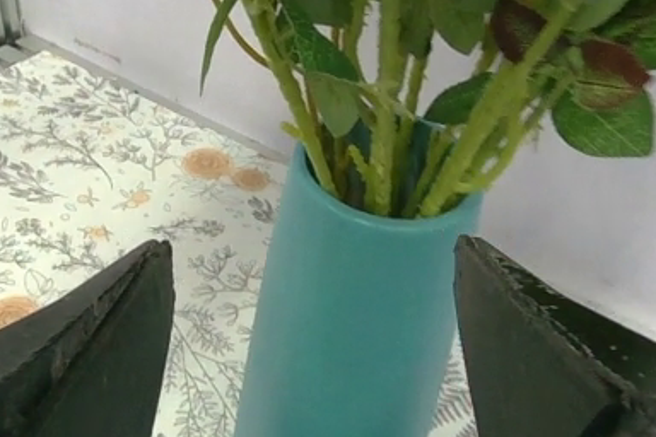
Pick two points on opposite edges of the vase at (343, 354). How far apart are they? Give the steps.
True size ~ 8.2 cm
Endpoints: (254, 333), (442, 377)
Apparent size = sqrt((442 - 254)**2 + (377 - 333)**2) = 193 px
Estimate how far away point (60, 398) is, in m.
0.086
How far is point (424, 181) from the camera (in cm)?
24.4
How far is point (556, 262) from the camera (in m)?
0.538
